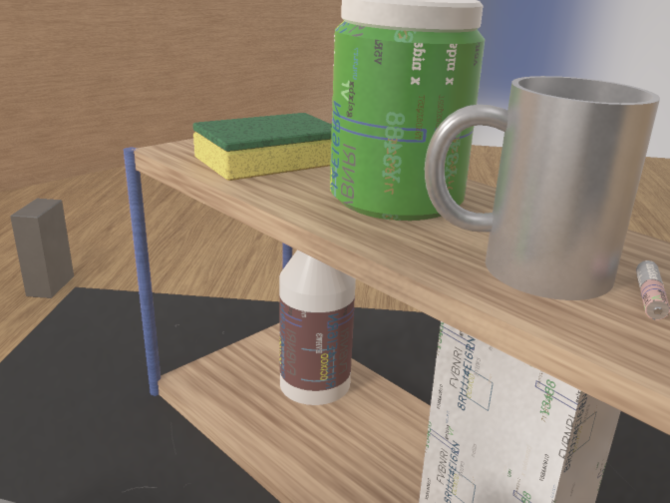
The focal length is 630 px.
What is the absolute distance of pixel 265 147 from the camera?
17.19 inches

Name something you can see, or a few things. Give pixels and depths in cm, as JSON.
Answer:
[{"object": "mug", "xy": [554, 182], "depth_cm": 27.5}, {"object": "sponge", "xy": [263, 145], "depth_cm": 43.3}, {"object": "jar", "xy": [401, 101], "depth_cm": 34.3}, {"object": "battery", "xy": [652, 290], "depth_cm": 28.5}]

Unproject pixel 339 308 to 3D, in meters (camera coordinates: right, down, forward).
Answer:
(0.004, 0.047, 0.516)

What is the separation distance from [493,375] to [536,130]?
0.153 m

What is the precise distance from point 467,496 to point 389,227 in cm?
18.5

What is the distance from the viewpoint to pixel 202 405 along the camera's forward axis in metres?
0.546

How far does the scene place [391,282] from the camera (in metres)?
0.321

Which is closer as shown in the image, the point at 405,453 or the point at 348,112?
the point at 348,112

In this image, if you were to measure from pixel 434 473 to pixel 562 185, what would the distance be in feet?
0.783

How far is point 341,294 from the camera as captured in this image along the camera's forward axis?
1.679 ft

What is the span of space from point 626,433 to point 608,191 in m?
0.359

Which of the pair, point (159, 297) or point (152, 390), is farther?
point (159, 297)

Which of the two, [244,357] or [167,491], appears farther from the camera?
[244,357]

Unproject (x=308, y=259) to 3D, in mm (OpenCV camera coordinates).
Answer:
(-21, 7, 509)

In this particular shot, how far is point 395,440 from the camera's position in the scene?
51.2 centimetres

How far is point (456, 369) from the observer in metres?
0.385

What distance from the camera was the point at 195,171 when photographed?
1.470 feet

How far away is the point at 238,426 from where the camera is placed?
1.717 feet
